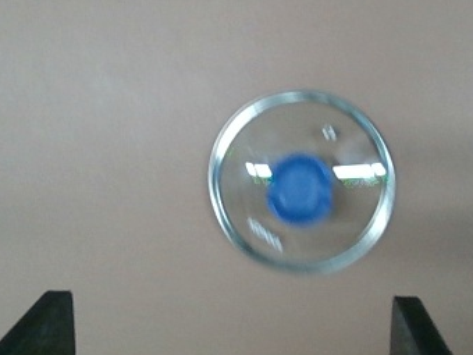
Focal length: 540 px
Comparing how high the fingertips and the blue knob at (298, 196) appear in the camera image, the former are lower.
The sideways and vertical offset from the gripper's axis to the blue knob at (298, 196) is 1.4 in right and 1.0 in down.
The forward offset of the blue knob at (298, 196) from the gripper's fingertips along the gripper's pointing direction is 11.4 in.
